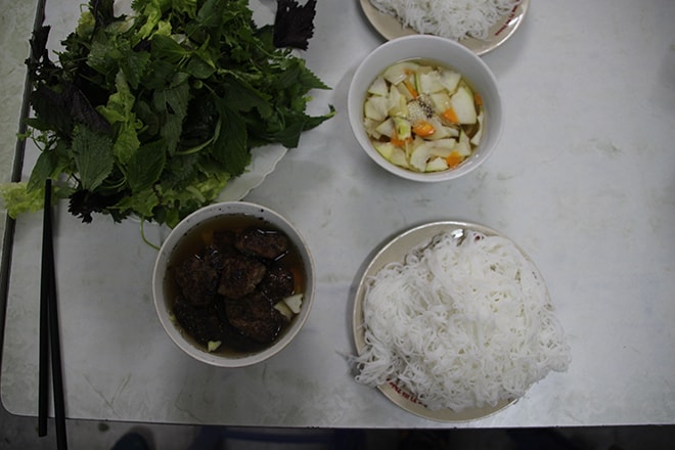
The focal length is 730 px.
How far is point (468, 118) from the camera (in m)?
0.68
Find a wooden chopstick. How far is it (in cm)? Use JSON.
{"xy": [44, 319], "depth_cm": 67.8}
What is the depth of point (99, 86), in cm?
61.1
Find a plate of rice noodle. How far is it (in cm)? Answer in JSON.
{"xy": [454, 323], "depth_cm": 65.2}
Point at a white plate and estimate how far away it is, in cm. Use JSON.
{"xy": [358, 325], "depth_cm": 67.8}
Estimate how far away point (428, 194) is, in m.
0.73
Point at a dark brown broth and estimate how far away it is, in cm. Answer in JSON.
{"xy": [198, 246], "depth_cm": 63.2}
